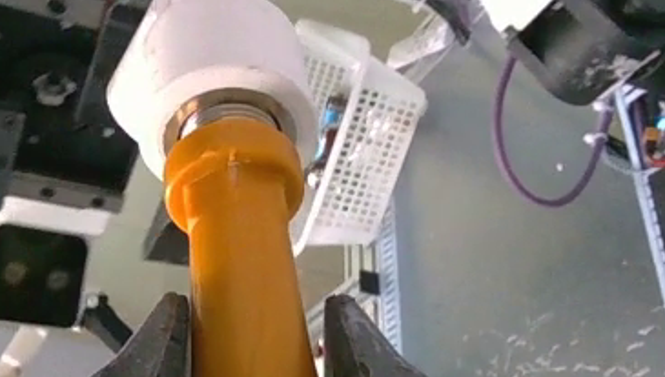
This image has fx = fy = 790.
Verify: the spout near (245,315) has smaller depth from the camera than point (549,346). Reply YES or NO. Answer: YES
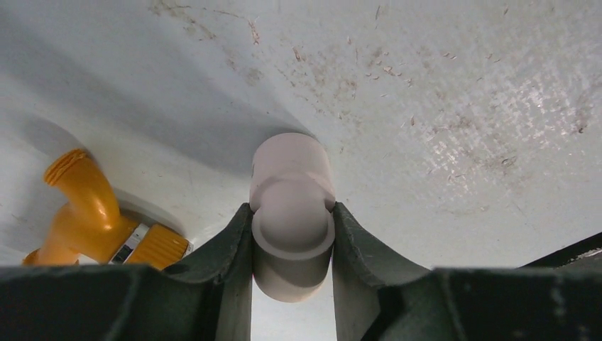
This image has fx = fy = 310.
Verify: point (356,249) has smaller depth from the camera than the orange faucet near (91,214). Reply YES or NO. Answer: YES
